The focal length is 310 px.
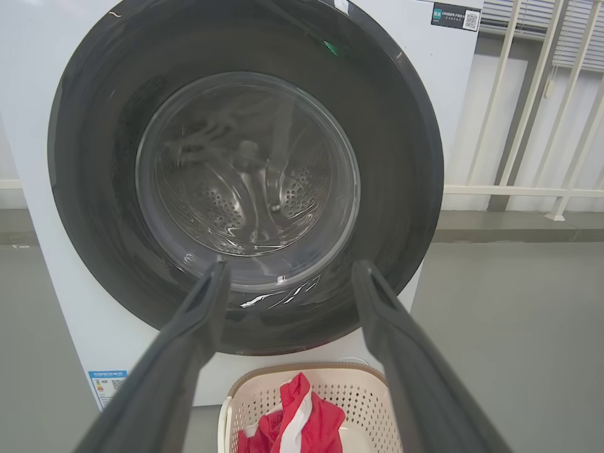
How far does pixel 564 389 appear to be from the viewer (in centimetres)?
77.3

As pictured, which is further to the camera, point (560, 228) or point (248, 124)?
point (560, 228)

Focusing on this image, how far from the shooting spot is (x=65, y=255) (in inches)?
17.29

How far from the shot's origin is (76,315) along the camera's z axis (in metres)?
0.488

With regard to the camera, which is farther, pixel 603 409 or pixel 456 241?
pixel 456 241

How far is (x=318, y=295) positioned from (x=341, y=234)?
0.349ft

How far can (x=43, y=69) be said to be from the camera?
1.118 feet

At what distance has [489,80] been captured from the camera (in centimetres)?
130.4

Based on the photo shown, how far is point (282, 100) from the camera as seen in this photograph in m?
0.413

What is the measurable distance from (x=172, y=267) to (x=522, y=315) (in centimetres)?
117.1

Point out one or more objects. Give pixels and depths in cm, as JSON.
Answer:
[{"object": "door", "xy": [246, 164], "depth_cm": 46.0}, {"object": "pale railing", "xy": [565, 94], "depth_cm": 132.7}]

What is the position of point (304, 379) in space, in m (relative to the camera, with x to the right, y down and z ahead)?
(0.004, 0.258, 0.502)

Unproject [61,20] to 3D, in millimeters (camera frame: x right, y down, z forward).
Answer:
(-271, -233, 327)

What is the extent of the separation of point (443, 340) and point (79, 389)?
0.925 meters

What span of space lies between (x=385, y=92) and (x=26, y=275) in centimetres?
108.8

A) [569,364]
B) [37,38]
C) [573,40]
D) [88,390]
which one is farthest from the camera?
[573,40]

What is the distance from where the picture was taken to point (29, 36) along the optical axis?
0.325 metres

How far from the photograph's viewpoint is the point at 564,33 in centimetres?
124.0
